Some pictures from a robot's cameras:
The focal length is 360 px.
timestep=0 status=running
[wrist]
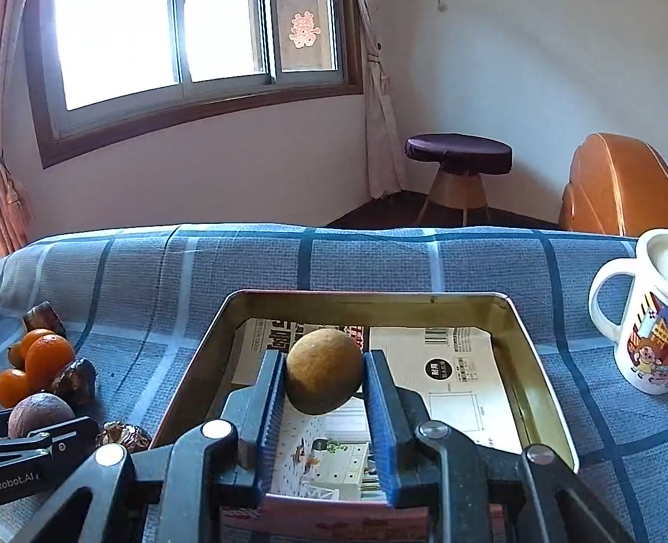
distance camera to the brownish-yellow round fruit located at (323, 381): 10.7 centimetres
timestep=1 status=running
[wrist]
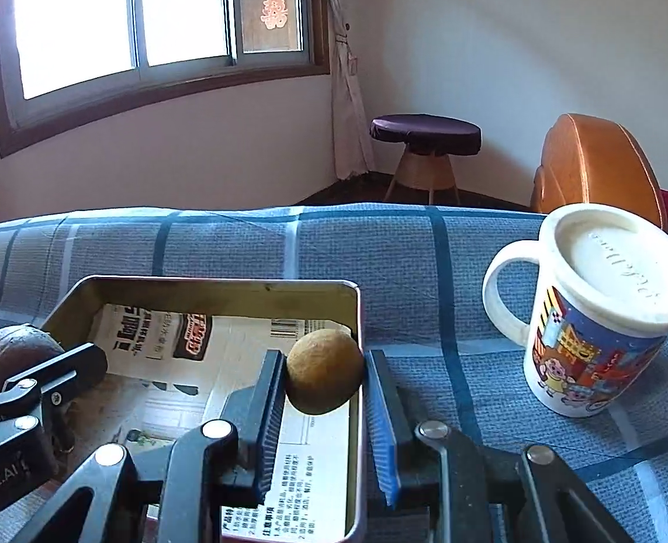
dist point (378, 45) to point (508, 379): 240.0 centimetres
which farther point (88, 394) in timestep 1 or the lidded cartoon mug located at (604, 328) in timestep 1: point (88, 394) in timestep 1
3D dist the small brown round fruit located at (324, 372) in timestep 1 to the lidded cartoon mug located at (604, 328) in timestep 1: 12.1 centimetres
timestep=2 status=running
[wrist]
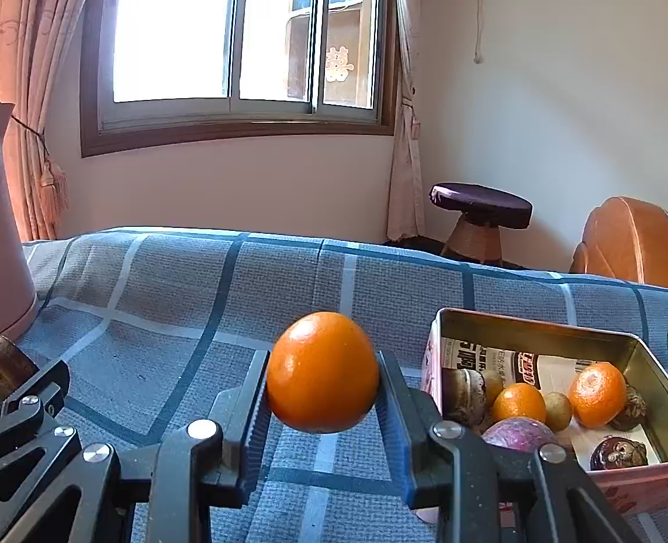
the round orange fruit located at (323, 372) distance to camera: 9.5 centimetres
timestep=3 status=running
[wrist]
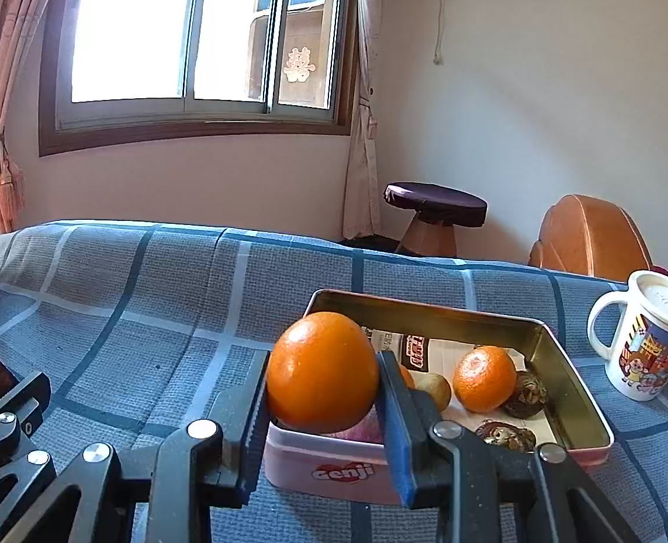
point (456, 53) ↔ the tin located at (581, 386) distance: 245.9 centimetres
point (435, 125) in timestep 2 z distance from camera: 230.0 centimetres
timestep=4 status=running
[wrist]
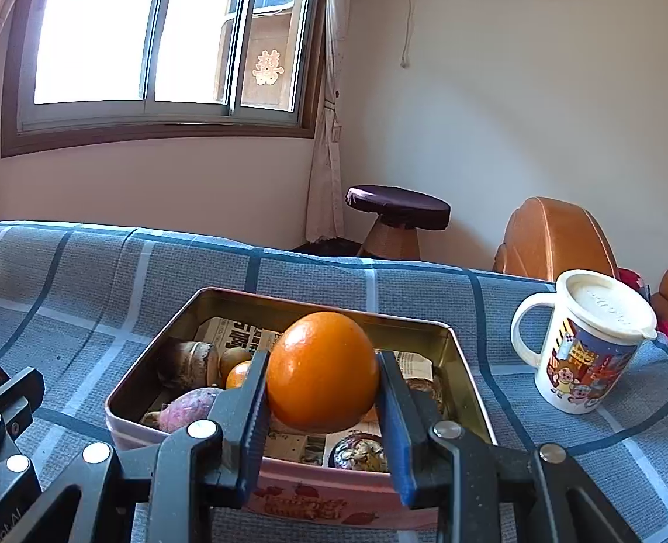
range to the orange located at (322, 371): 9.4 centimetres
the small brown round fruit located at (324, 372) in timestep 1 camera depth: 10.8 centimetres
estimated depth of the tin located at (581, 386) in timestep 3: 19.2 centimetres
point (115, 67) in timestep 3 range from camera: 94.5 centimetres
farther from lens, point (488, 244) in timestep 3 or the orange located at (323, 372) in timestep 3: point (488, 244) in timestep 3
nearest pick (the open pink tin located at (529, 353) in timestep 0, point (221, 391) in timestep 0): the open pink tin located at (529, 353) in timestep 0
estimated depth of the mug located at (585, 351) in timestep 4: 21.6 centimetres
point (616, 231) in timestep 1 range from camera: 16.1 centimetres
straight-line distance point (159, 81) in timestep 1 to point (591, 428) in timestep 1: 158.7 centimetres
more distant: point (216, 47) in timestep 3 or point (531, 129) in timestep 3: point (531, 129) in timestep 3
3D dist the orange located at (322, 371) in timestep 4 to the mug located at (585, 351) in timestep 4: 22.9 centimetres
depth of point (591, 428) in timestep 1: 15.9 centimetres
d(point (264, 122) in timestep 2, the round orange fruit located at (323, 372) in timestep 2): 142.6 centimetres
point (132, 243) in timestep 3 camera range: 31.6 centimetres
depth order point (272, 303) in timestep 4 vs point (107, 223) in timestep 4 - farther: point (107, 223) in timestep 4
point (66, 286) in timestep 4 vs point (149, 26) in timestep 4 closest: point (66, 286) in timestep 4
